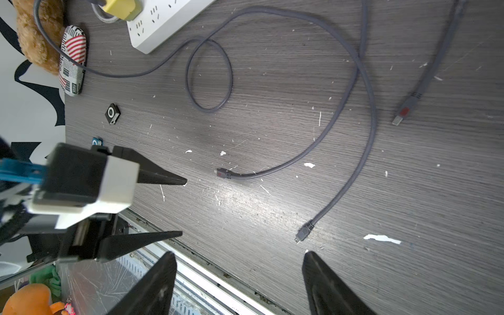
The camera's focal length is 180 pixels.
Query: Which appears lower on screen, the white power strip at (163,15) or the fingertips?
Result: the fingertips
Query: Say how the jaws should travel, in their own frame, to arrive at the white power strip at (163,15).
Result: 13.3 cm left; 15.5 cm up; 29.3 cm forward
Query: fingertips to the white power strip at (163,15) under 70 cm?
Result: yes
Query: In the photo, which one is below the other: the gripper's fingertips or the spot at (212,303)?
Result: the spot at (212,303)
